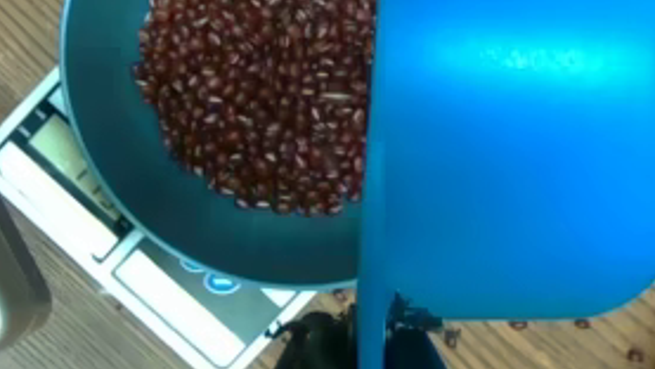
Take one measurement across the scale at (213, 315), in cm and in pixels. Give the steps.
Actual span ~ 15.2 cm
Edge pixels: (8, 116), (265, 342)
Apparent span = sqrt((265 - 8)**2 + (342 - 116)**2) = 342 px
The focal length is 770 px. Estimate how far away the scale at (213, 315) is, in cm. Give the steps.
Distance from the camera = focal length * actual span / apparent span = 770 * 15.2 / 342 = 34.2 cm
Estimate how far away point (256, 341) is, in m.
0.343
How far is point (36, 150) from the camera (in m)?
0.338
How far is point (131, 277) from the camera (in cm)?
33.9
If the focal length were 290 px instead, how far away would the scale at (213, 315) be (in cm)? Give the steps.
Distance from the camera = focal length * actual span / apparent span = 290 * 15.2 / 342 = 12.9 cm
